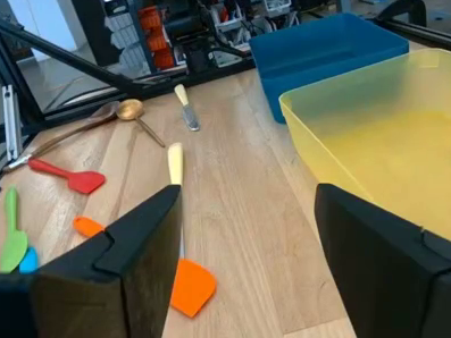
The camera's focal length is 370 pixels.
For 'the gripper does not have the green spoon located at 17,237 on its ___ side' to be accurate in the camera view, which word goes in the blank, right or left?
right

If the photo were rotated 180 degrees, which side of the red spoon located at 85,180 would the green spoon located at 17,237 be on, right or left?
right

If this photo were flipped vertically, would the red spoon located at 85,180 appear on the right or left side of the gripper?
left

The yellow tray located at 433,132 would linger in the frame longest under a pan in which direction, left or right?
right

Going from the top of the image toward the bottom, which do you get to later: the green spoon located at 17,237 or the red spoon located at 85,180?
the green spoon

